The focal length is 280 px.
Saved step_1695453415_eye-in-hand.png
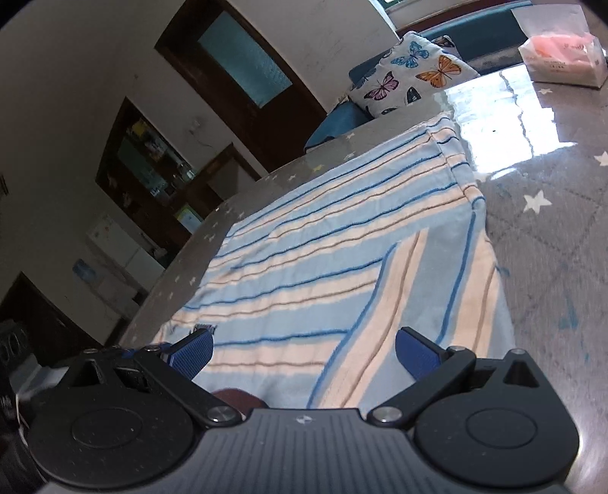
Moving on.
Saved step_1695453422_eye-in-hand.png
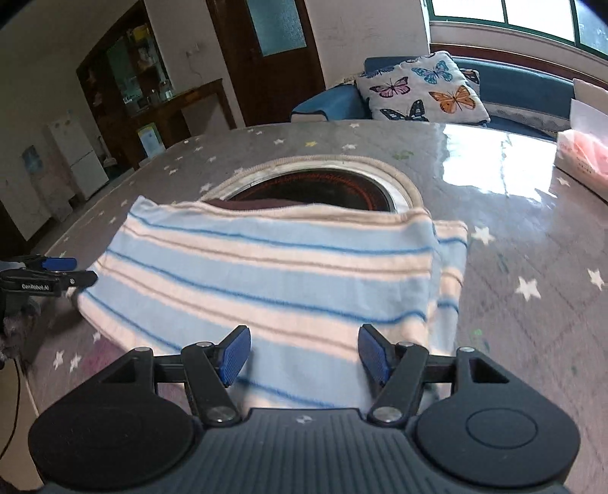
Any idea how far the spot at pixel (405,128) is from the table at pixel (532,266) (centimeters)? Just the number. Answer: 35.3
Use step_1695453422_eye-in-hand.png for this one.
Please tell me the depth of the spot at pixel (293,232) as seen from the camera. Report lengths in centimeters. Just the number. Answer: 25.1
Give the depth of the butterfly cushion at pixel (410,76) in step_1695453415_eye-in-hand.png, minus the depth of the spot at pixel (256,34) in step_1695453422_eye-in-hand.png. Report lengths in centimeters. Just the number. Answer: -75.0
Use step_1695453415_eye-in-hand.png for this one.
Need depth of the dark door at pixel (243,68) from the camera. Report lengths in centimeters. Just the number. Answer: 218.1
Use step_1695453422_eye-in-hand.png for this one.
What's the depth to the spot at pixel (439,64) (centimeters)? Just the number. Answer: 109.9
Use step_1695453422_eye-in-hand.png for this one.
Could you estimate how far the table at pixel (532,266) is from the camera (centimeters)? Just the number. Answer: 17.8
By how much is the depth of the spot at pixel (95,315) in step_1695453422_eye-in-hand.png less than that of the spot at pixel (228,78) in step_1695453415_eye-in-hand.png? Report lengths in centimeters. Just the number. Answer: 194.6
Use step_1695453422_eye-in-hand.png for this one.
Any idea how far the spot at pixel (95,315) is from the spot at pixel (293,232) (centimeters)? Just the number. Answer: 23.2
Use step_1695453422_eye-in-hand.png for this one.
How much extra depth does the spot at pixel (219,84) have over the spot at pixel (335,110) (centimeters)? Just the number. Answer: 88.0
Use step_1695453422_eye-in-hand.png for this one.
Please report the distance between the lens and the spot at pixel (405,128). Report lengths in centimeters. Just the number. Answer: 43.6
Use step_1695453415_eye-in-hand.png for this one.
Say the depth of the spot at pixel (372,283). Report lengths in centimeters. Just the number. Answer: 20.3
